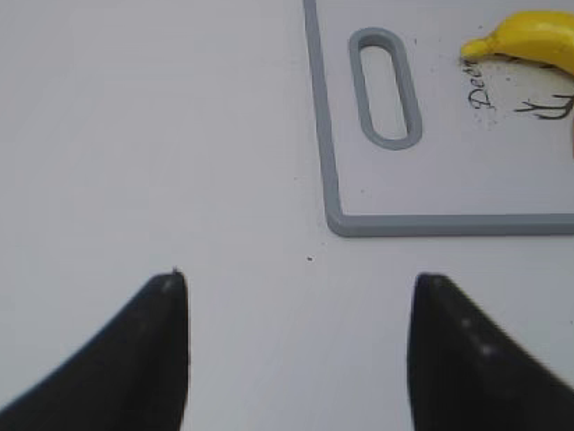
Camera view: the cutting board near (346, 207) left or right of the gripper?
right

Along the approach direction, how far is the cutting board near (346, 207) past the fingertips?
roughly 0.26 metres

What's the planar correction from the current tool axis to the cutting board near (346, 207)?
0.03 metres right / 0.10 metres down

